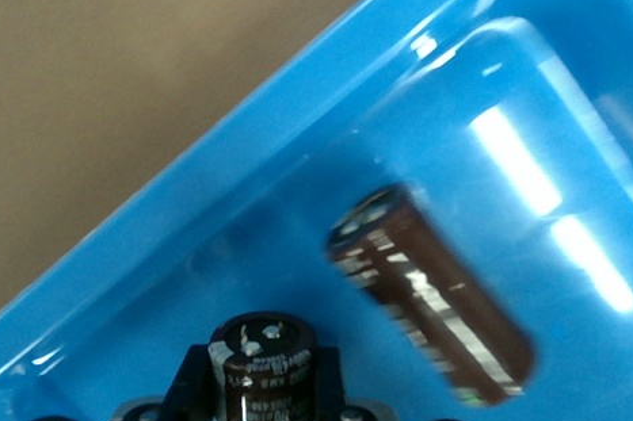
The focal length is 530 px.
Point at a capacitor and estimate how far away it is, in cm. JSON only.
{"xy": [382, 244], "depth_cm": 13.0}
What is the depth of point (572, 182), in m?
0.150
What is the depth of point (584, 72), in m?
0.137
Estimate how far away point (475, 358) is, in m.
0.137
